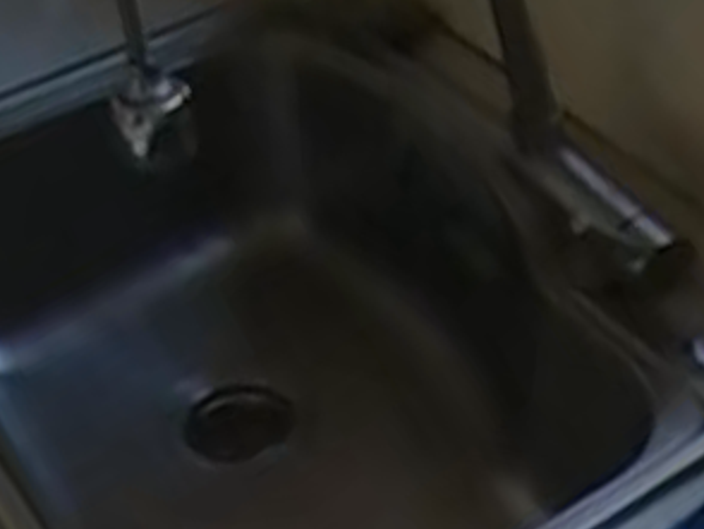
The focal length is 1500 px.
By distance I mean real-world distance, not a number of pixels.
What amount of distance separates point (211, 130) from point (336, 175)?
170 mm

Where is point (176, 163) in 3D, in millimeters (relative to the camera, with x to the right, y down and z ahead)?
(-161, -92, 1377)

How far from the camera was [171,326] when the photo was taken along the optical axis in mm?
1221

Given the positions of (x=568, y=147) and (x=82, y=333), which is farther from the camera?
(x=82, y=333)

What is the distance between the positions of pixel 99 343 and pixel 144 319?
0.134ft

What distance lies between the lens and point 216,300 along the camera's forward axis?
4.078ft

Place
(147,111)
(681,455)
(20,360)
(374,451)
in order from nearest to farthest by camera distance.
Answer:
(681,455)
(147,111)
(374,451)
(20,360)

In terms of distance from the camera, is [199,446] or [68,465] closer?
[199,446]

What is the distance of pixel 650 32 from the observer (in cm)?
101.3

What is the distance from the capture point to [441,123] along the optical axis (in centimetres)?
123.3

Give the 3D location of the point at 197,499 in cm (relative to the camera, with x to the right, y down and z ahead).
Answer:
(-10.8, 16.4, 106.6)

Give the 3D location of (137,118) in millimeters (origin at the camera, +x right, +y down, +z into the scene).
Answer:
(-134, -91, 940)

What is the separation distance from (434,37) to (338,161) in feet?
0.437

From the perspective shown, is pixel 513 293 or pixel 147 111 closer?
pixel 147 111

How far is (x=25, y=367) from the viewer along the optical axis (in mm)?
1184

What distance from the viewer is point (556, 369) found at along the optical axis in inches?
40.28

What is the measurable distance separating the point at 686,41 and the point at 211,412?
1.522 feet

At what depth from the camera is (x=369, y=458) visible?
3.459 feet

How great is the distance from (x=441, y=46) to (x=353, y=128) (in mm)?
99

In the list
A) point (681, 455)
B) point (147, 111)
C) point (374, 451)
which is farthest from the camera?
point (374, 451)

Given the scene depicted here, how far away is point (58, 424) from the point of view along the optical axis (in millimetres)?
1219

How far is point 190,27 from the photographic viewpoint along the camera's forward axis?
1.200 m

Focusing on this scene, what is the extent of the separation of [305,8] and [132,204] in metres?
0.260
